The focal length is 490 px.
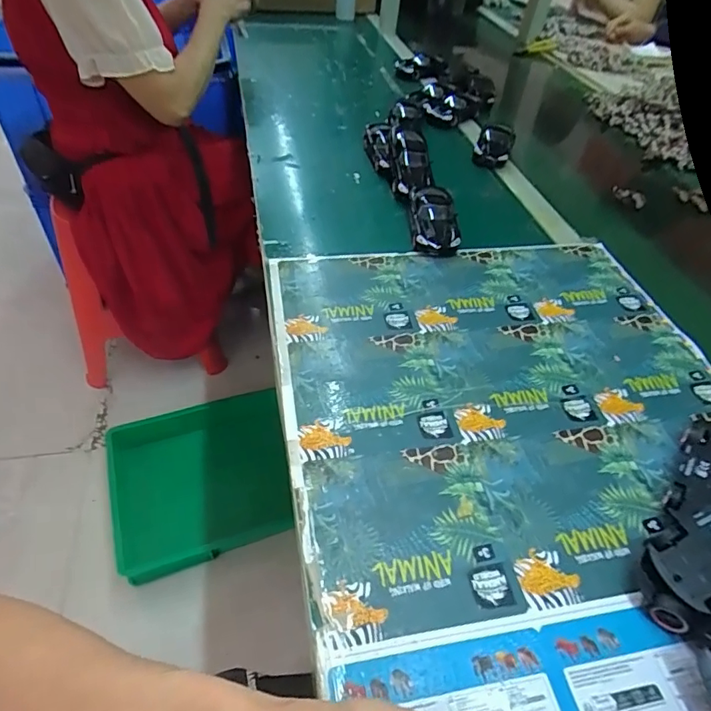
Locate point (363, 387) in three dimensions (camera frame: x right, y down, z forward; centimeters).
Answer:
(0.7, 3.0, 46.5)

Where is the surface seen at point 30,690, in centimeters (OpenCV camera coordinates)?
(-18.5, 19.0, 27.6)

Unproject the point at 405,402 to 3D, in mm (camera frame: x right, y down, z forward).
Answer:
(47, 44, 457)

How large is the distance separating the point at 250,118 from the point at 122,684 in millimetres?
852

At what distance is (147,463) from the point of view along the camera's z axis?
4.009 feet

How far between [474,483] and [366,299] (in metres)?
0.240

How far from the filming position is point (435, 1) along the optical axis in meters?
1.398

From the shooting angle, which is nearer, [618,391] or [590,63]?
[618,391]

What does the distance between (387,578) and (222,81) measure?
123.0 cm

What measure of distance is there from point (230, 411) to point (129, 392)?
1.450 ft

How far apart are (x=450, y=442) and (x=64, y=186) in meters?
1.086

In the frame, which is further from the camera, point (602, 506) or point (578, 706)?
point (602, 506)

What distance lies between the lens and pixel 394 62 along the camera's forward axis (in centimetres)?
101.8

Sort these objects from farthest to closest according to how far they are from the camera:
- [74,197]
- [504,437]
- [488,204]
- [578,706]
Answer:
[74,197] > [488,204] > [504,437] > [578,706]

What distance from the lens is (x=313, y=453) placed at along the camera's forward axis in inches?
16.30

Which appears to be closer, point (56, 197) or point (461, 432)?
point (461, 432)

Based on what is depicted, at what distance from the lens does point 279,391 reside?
46.1 centimetres

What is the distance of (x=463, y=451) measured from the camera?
425 millimetres

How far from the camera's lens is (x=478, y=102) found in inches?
35.85

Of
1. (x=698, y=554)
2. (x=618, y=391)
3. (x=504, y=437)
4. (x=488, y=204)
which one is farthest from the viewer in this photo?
(x=488, y=204)

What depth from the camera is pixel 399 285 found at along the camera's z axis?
1.883ft

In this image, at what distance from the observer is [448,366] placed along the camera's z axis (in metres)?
0.491

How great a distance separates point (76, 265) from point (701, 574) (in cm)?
138.2
